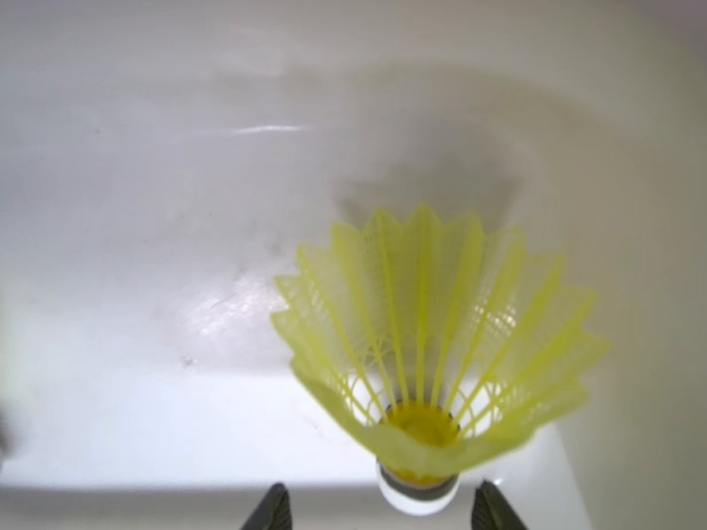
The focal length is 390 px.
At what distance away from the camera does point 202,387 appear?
0.424 ft

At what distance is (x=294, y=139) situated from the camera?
9.9cm

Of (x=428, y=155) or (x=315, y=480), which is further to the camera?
(x=315, y=480)

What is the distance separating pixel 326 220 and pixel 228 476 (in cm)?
10.0

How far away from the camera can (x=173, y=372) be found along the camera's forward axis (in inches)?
5.04

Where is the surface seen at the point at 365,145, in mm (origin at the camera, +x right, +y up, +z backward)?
(3, 28, -98)

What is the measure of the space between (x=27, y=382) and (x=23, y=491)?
0.159 feet

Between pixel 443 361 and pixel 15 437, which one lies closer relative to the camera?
pixel 443 361

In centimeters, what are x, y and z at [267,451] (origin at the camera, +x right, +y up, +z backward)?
(-3.0, -6.2, -13.6)

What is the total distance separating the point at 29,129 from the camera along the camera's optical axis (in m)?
0.10

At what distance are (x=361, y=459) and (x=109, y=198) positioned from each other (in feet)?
0.36

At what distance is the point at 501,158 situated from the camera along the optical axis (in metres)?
0.10

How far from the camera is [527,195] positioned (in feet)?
0.33

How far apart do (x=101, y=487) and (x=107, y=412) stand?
0.04 meters

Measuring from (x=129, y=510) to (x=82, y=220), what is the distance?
0.350 ft

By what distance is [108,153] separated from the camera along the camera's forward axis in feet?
0.34

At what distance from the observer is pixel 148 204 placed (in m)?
0.11

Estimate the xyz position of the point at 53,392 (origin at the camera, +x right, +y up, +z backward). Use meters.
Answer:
(-0.100, -0.040, -0.134)

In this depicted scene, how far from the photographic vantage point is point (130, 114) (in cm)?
10.1

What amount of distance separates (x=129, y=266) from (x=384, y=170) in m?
0.08

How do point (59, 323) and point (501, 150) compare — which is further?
point (59, 323)
